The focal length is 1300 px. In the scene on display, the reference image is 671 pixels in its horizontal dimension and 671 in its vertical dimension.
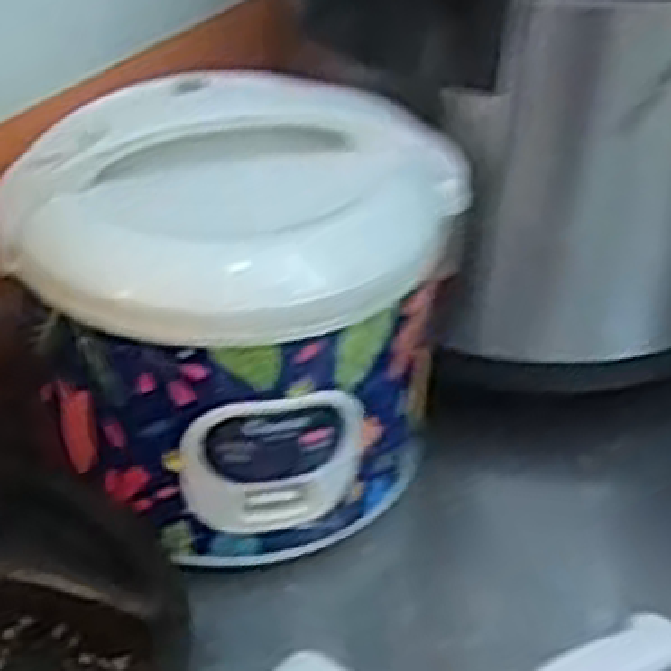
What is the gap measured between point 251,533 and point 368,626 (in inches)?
5.32

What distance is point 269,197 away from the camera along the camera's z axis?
2.465ft

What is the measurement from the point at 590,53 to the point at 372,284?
0.754 ft

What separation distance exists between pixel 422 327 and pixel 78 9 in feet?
0.996

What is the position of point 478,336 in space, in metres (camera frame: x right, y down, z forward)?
(0.102, 0.001, 0.941)

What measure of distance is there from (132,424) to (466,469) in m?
0.314

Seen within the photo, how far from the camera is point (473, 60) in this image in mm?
826

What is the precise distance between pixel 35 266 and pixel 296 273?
14.6 centimetres

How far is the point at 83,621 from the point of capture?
2.266 ft

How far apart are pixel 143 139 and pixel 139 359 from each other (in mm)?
134

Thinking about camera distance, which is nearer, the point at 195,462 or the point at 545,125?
the point at 195,462

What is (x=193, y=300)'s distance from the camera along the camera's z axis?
28.42 inches

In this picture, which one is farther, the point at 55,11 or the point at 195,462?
the point at 55,11

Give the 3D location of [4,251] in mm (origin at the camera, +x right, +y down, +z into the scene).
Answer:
(-182, -47, 711)

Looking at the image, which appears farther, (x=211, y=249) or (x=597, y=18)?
(x=597, y=18)

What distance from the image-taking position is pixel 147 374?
0.683 m

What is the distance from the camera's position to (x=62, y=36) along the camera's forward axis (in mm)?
831

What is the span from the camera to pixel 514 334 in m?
0.939

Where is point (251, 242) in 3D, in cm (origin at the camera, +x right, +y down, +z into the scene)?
(-4.8, -5.3, 74.6)

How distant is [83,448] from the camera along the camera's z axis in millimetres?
737

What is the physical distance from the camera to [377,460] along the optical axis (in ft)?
2.529
